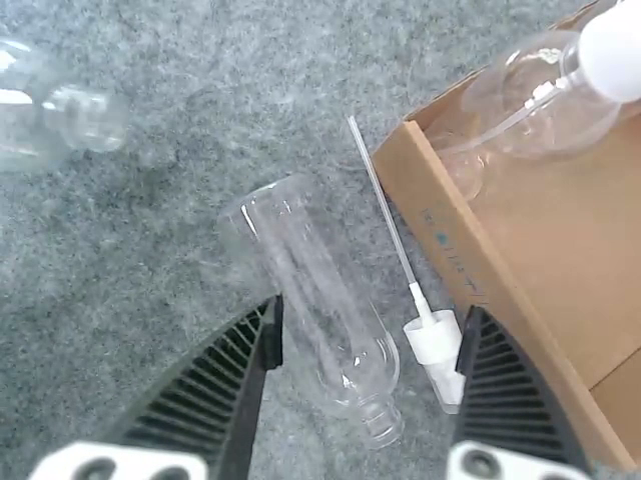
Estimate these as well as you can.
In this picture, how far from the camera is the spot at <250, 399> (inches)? 4.1 inches
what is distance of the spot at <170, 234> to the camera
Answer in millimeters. 225 millimeters
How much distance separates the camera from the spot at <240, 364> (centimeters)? 10.8 centimeters
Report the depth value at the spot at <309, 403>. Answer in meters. 0.221 meters
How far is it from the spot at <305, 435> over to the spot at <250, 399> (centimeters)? 13.0 centimeters
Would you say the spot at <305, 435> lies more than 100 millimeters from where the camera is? yes
